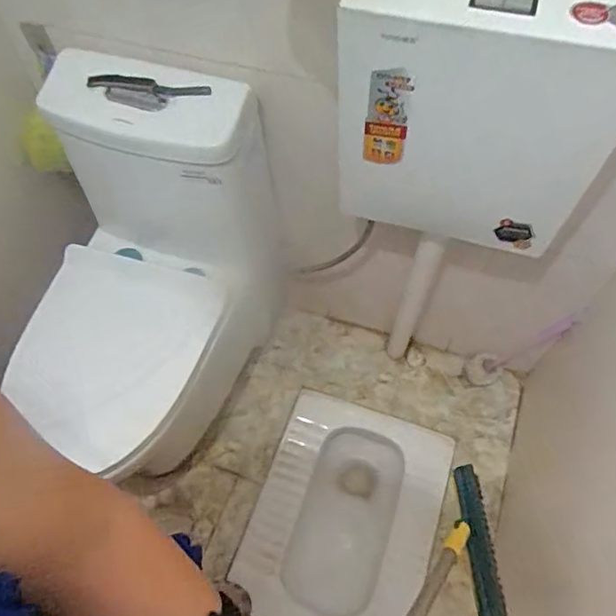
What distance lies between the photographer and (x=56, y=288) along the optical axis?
1.017 m

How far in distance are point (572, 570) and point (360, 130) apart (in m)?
0.938

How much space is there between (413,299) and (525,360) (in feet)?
0.997

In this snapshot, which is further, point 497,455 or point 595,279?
point 497,455

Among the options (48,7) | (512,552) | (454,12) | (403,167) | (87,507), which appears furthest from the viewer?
(512,552)

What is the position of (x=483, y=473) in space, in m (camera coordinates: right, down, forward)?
(0.415, 0.392, 1.238)

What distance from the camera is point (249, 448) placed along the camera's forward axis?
1.267m

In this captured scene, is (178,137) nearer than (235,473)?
Yes

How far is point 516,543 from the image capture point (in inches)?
44.62

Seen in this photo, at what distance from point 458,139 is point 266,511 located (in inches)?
35.27

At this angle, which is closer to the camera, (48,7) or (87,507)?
(87,507)

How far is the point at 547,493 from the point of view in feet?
3.726

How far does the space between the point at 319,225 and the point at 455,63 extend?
0.476m

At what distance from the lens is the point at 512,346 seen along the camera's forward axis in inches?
49.35

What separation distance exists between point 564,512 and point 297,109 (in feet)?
3.148

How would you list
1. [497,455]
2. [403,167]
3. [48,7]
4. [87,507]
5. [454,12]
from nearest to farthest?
[87,507]
[454,12]
[403,167]
[48,7]
[497,455]

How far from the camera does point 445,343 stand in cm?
134.1

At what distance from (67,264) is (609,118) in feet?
3.069

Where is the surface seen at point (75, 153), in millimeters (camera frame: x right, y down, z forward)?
(-406, -271, 913)

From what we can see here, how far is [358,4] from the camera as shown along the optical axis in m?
0.605

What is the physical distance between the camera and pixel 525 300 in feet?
3.737

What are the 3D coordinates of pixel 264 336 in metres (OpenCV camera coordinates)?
(-0.118, 0.078, 1.399)

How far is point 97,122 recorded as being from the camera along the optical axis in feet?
2.770
